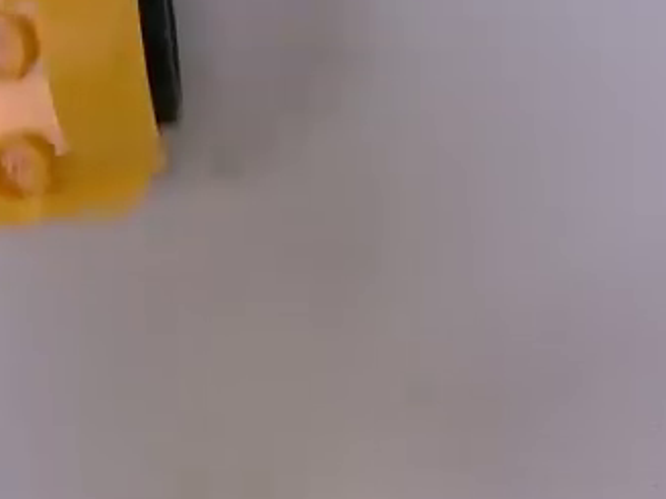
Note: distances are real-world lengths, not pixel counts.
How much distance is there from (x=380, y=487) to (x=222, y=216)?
0.202 ft

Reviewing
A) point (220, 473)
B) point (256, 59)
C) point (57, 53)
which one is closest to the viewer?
point (57, 53)

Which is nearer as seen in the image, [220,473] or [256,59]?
[256,59]

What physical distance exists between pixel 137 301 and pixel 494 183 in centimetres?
6.3

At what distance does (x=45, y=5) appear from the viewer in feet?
0.297

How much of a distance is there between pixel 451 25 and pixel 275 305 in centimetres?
5.3

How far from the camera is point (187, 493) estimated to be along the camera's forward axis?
0.146 metres

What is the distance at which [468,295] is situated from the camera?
0.467 ft

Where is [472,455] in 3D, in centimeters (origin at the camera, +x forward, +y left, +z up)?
(15.2, -2.6, -3.9)

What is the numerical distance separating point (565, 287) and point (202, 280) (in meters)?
0.064

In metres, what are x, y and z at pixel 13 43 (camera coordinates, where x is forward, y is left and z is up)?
(0.097, 0.040, 0.026)

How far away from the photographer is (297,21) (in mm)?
124

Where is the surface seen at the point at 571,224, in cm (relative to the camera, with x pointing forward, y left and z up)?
(14.1, -4.0, 0.4)

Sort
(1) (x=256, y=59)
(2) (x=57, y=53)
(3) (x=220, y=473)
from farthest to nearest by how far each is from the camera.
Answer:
(3) (x=220, y=473), (1) (x=256, y=59), (2) (x=57, y=53)

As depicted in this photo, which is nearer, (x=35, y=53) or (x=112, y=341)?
(x=35, y=53)

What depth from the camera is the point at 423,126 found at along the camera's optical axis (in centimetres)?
13.2

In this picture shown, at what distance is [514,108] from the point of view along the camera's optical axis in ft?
0.439

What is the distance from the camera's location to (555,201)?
140mm

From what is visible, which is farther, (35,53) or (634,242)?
(634,242)

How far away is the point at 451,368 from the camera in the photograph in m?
0.146

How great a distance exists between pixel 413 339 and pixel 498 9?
0.056 m

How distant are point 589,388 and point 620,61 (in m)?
0.058

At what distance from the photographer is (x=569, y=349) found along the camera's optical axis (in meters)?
0.148
